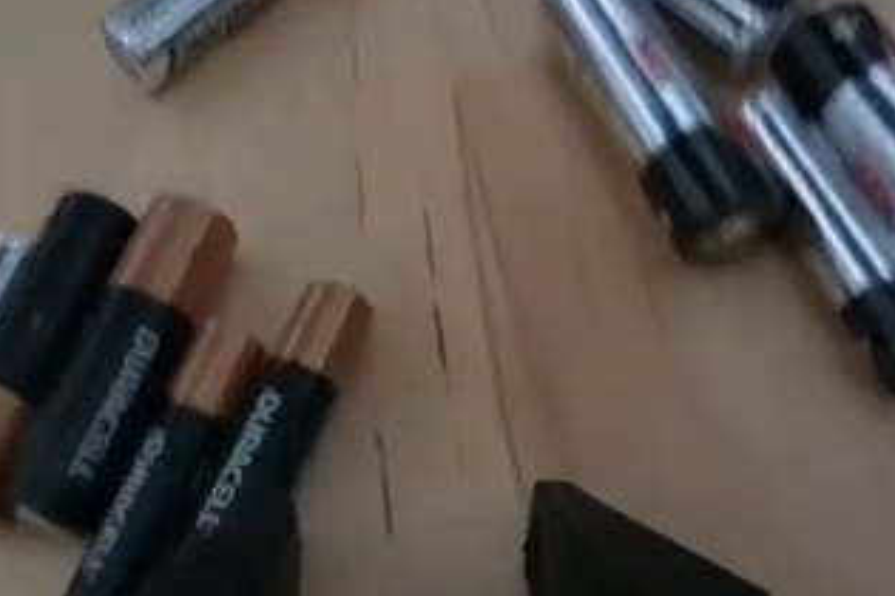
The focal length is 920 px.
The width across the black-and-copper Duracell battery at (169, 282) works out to 1.3 centimetres.
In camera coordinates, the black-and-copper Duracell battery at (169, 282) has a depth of 12.4 centimetres.
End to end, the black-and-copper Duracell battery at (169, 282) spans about 4.8 centimetres.
